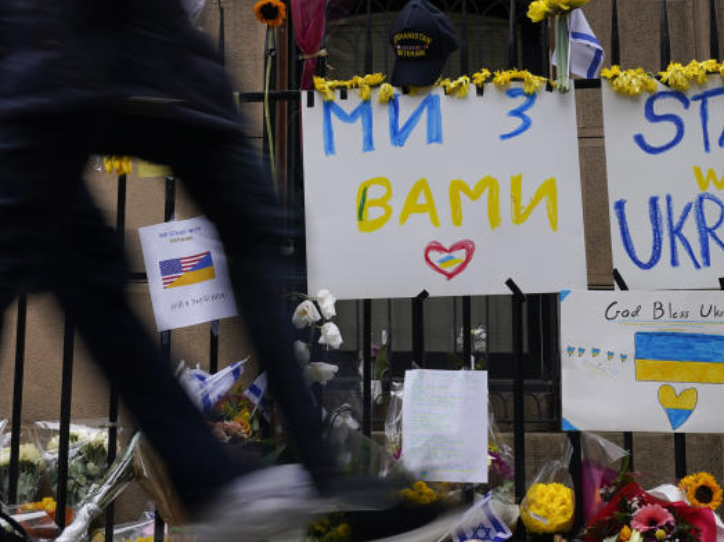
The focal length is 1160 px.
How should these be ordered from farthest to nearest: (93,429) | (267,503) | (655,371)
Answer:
(93,429), (655,371), (267,503)

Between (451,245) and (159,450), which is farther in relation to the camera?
(451,245)

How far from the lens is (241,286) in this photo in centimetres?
195

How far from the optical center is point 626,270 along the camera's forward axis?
13.4 ft

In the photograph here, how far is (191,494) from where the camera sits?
1.90m

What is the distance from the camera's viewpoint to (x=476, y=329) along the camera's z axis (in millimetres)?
6229

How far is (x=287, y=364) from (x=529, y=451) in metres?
4.38

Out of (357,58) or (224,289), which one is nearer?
(224,289)

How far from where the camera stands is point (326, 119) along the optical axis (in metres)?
4.16

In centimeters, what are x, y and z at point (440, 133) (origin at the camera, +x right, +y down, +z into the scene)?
(28, -48, 410)

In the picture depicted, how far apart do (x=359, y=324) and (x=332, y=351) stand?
0.61 ft

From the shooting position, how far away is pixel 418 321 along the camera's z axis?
4.14m

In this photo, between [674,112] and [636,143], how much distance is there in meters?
0.17

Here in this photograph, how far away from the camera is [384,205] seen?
4085 mm

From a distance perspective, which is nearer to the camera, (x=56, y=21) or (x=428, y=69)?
(x=56, y=21)

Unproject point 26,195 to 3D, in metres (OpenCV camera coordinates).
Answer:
(-0.54, -0.12, 1.84)

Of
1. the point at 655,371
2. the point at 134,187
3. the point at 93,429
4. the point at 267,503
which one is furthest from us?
the point at 134,187

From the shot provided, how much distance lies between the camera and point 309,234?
409 centimetres

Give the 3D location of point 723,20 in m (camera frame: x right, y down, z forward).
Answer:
(2.10, -1.47, 6.93)

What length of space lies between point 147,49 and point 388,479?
2.79 feet

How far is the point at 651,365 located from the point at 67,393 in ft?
6.42

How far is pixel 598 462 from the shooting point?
4377mm

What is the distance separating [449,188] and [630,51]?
3.13 meters
